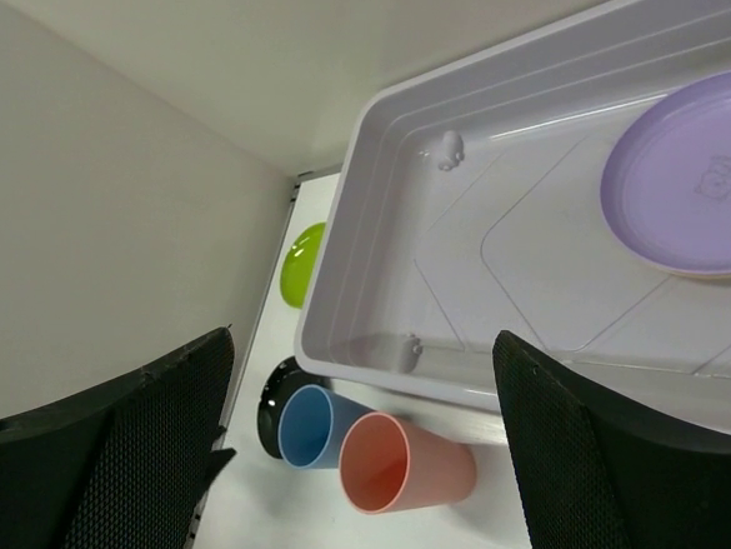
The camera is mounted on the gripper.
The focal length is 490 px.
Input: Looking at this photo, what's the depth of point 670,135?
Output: 46.2 centimeters
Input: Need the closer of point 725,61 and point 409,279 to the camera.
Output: point 725,61
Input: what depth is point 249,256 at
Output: 94.9 centimeters
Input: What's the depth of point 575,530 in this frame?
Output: 8.3 centimeters
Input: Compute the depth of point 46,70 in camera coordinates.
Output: 72.9 centimeters
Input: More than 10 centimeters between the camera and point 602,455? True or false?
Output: false
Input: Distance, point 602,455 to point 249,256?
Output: 91.6 centimeters
